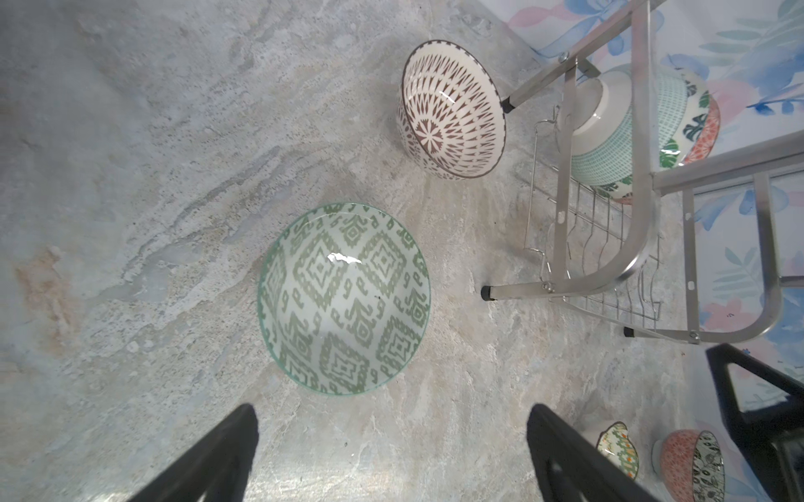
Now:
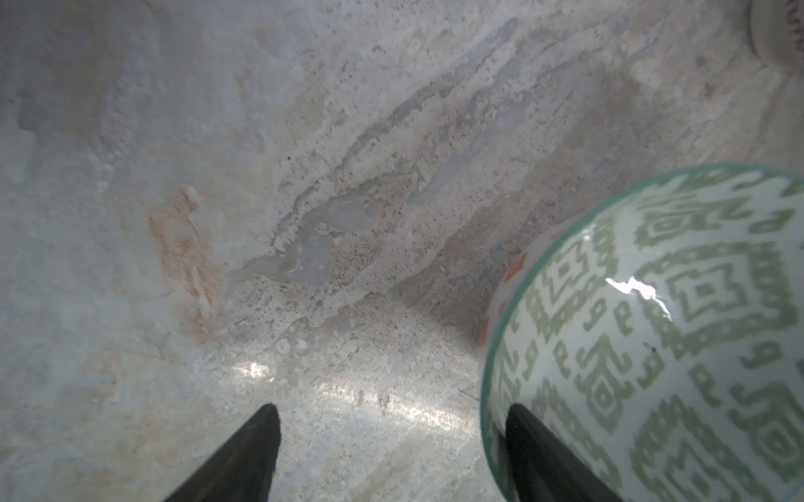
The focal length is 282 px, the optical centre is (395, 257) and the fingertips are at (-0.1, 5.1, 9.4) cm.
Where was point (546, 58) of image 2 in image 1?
[299, 164]
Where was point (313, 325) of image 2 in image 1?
[157, 328]
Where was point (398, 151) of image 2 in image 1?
[213, 214]
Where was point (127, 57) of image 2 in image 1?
[6, 171]
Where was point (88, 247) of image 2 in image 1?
out of view
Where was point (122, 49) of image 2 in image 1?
[3, 167]
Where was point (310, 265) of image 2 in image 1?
[152, 288]
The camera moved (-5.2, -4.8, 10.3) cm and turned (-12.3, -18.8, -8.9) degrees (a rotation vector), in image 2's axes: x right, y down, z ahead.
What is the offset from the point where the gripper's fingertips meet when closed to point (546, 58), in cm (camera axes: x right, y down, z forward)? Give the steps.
In image 1: (299, 164)
Lens distortion: small
Corrected for the turn = (299, 164) rotated by (12.3, 18.8, 8.9) degrees = (411, 89)
Parallax in x = 411 - 546 = -135 px
Pixels from centre = 411 - 395 = 16 px
Depth = (focal length * move right - pixels from centre * move ahead) / parallax = (282 * (-5.2) - 16 * 10.3) / (-135) = (-1466.4 - 164.8) / (-135) = -1631.2 / (-135) = 12.1 cm
Right of the camera ≈ 6.5 cm
Down from the camera ≈ -8.0 cm
From the fingertips = (right, down, depth) - fingertips = (6.5, -8.0, 12.1) - (-0.1, 5.1, 9.4) = (6.6, -13.1, 2.7) cm
Between the fingers? no
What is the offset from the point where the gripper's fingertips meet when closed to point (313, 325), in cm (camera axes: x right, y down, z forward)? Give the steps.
In image 1: (157, 328)
Lens distortion: small
Corrected for the turn = (157, 328) rotated by (12.3, 18.8, 8.9) degrees = (285, 235)
Parallax in y = 235 - 325 = -90 px
Pixels from centre = 235 - 257 = -22 px
Depth = (focal length * move down - pixels from centre * move ahead) / parallax = (282 * (-4.8) - (-22) * 10.3) / (-90) = (-1353.6 - (-226.6)) / (-90) = -1127 / (-90) = 12.5 cm
Right of the camera ≈ -3.6 cm
Down from the camera ≈ 2.8 cm
From the fingertips = (right, down, depth) - fingertips = (-3.6, 2.8, 12.5) - (-0.1, 5.1, 9.4) = (-3.5, -2.3, 3.1) cm
Between the fingers? no
